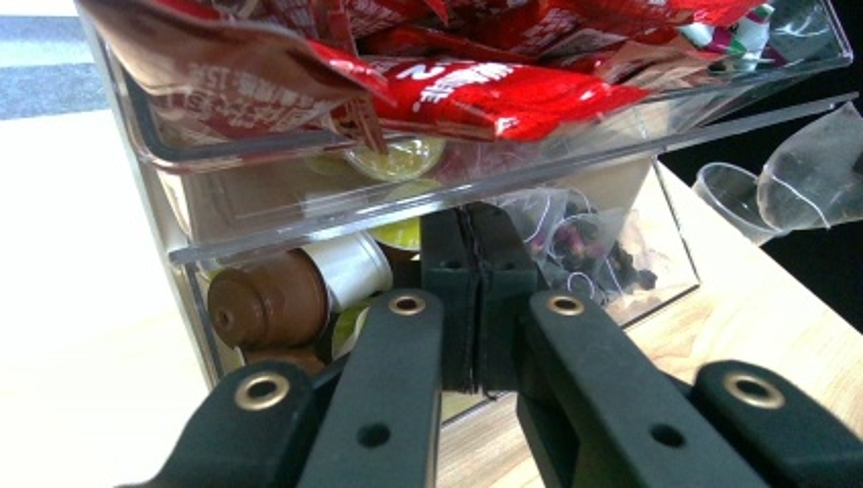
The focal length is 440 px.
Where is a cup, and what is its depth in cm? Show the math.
Location: (349, 259)
Edge pixels: (324, 278), (381, 251)
Span in the image = √((381 − 324)² + (278 − 251)²) = 63 px
Physical span ≈ 2.8 cm
Distance from the camera = focal length × physical span ÷ span in the image = 440 × 2.8 ÷ 63 = 19.6 cm
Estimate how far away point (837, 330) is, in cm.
38.4
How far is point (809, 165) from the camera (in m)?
0.203
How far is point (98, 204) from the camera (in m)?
0.289
